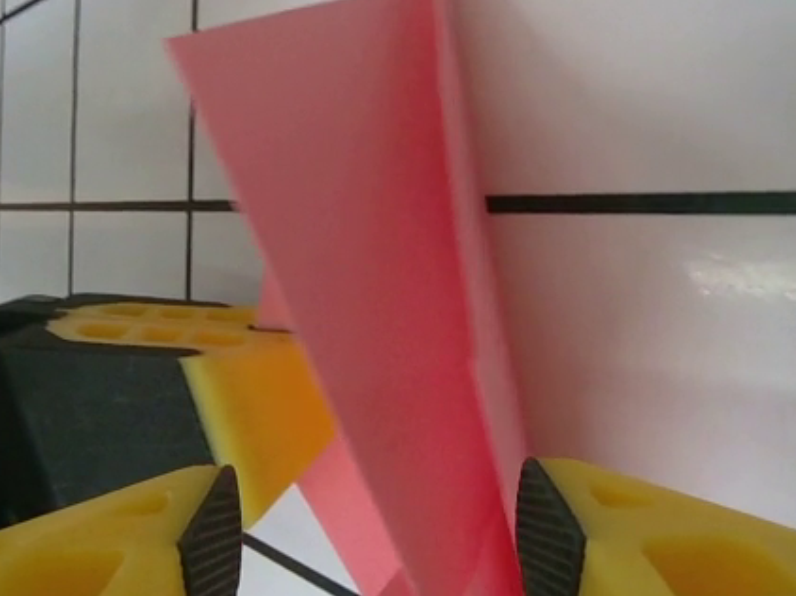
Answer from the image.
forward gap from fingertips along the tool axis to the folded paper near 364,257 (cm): 4.5
